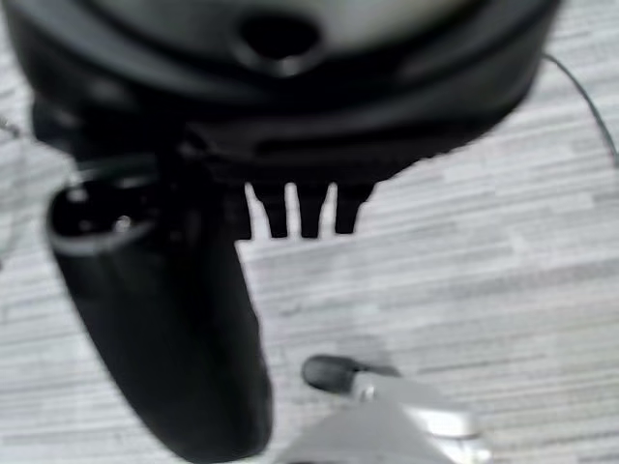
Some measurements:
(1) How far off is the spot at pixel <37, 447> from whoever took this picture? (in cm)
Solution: 69.1
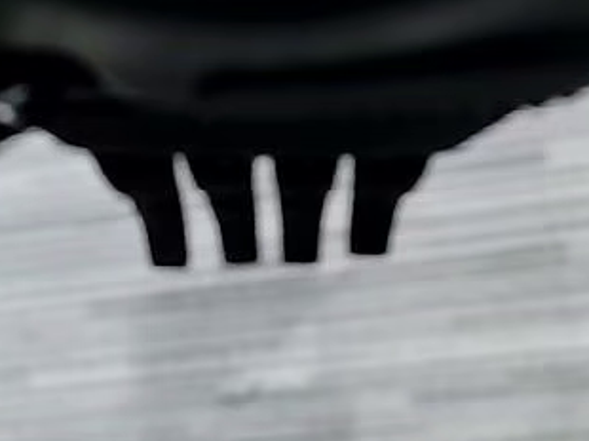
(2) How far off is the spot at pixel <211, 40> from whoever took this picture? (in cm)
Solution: 5.2
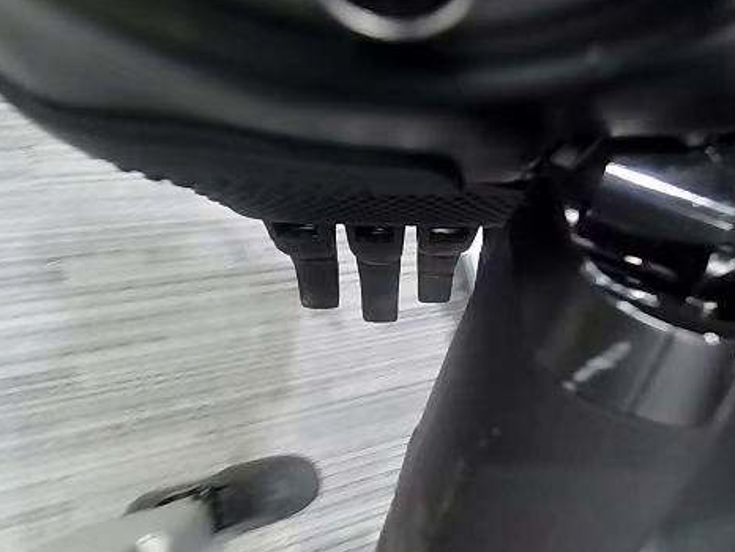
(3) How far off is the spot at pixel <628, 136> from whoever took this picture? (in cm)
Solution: 5.6
